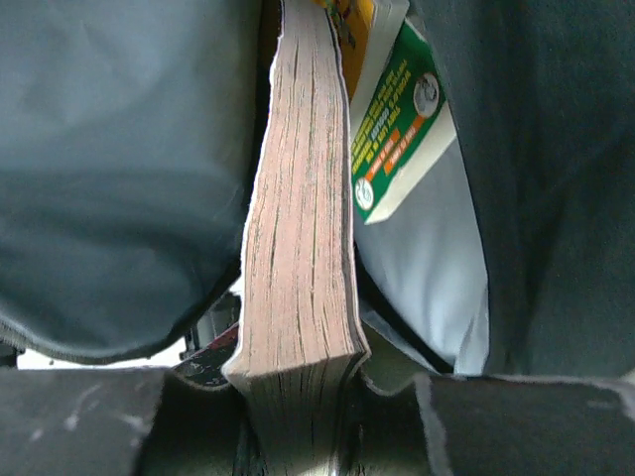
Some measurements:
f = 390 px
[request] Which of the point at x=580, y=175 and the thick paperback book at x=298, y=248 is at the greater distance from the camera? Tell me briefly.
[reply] My answer is the point at x=580, y=175.
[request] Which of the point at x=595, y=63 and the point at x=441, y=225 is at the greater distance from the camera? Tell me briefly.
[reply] My answer is the point at x=441, y=225.
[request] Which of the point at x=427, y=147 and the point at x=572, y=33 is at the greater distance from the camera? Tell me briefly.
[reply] My answer is the point at x=427, y=147.
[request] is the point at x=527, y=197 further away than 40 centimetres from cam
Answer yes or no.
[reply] No
